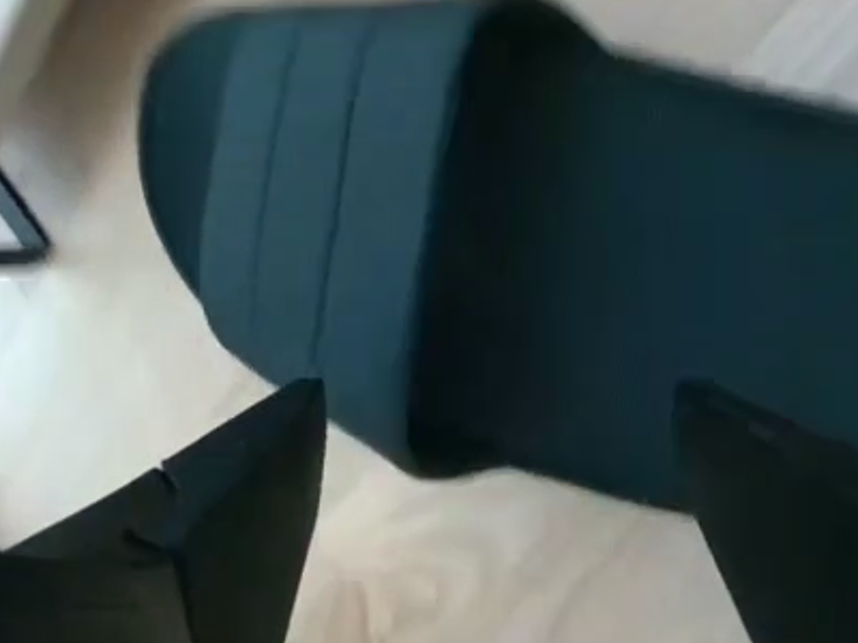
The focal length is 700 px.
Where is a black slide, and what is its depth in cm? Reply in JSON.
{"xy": [614, 290], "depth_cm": 14.6}
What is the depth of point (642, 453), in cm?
14.8
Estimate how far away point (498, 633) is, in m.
0.185
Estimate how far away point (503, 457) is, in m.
0.157
